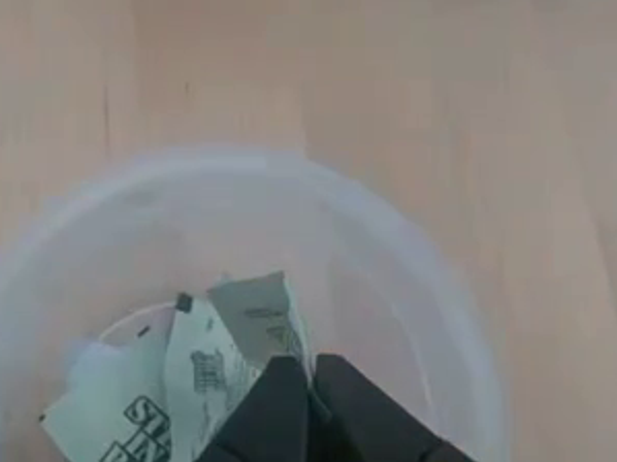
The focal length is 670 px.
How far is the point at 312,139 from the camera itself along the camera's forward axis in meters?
0.203

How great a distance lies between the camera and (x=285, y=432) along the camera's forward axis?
7.5 centimetres

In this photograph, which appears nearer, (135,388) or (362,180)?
(135,388)

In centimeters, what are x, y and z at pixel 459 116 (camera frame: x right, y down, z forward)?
(4.7, -3.6, 22.3)

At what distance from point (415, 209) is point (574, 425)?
7.8cm

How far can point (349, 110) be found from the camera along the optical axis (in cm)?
21.0

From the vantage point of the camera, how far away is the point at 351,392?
88mm

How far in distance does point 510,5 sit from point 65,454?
206 mm

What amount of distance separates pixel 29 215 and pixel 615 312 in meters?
0.177

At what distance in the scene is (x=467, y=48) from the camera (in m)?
0.234

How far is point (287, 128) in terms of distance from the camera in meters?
0.201

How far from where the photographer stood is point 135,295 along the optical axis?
167 mm

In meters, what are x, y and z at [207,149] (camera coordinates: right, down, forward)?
(-0.029, -0.023, 0.190)

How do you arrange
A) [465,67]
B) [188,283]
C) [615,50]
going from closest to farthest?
[188,283]
[465,67]
[615,50]

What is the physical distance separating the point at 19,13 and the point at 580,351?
0.628 ft

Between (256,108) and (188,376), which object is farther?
(256,108)

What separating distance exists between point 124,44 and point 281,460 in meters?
0.155

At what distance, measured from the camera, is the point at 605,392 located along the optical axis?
0.207 metres

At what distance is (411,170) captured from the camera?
0.210 m

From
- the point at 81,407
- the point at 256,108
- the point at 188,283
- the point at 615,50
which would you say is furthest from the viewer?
the point at 615,50

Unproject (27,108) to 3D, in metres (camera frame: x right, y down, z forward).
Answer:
(-0.076, -0.033, 0.176)
